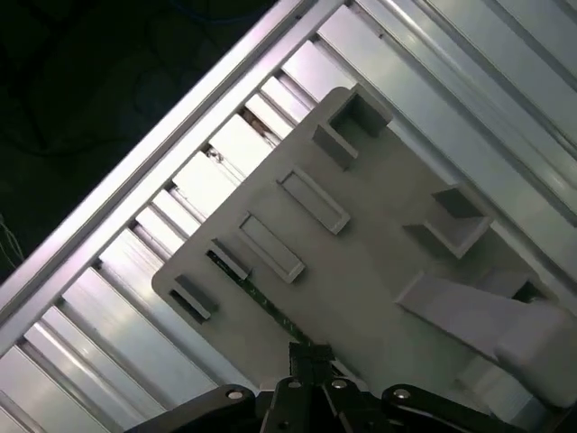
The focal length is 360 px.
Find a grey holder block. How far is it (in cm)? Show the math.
Position in the image: (295, 182)
Edge pixels: (286, 173), (342, 227)
Size in the image = sqrt((342 - 286)^2 + (227 - 173)^2) = 78 px
Real size: about 5.5 cm
Depth = focal length * real size / size in the image = 360 * 5.5 / 78 = 25.4 cm
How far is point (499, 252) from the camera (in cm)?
26.9
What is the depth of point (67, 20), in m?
1.082
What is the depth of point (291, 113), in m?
0.272
